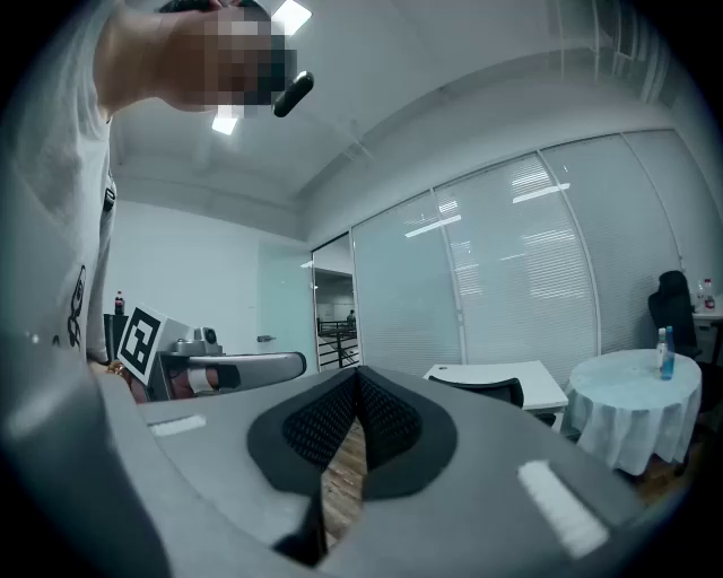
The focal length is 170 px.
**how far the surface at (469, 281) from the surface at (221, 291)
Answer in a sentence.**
The distance from the surface at (469, 281) to the surface at (221, 291) is 2.94 m.

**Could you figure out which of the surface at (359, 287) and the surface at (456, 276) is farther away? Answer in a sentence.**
Looking at the surface at (359, 287) and the surface at (456, 276), the one further back is the surface at (359, 287).

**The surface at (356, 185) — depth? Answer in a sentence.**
Seen from the camera, the surface at (356, 185) lies at a depth of 2.43 m.

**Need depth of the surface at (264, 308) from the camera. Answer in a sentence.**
From the lens, the surface at (264, 308) is about 2.31 m away.

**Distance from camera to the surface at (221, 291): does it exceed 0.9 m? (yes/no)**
yes

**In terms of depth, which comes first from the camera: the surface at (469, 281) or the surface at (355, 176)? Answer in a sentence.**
Between the surface at (469, 281) and the surface at (355, 176), the lens is nearest to the surface at (469, 281).

